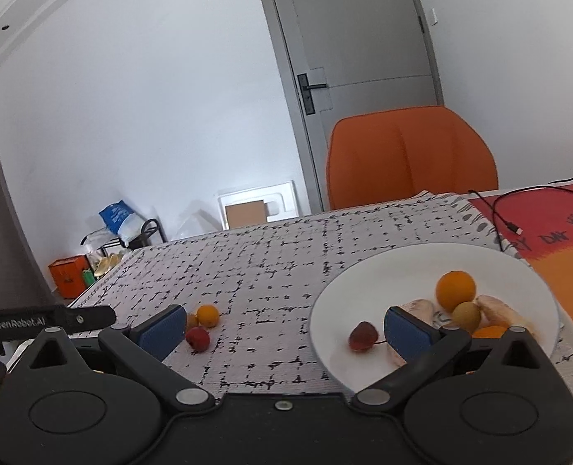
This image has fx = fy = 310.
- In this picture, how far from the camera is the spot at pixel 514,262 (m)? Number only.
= 0.23
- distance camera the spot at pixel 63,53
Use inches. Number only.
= 60
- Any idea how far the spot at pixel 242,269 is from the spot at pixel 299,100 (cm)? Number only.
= 141
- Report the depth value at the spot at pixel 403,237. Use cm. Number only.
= 40
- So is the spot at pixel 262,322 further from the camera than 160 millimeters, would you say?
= yep
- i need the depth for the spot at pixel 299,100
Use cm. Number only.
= 160
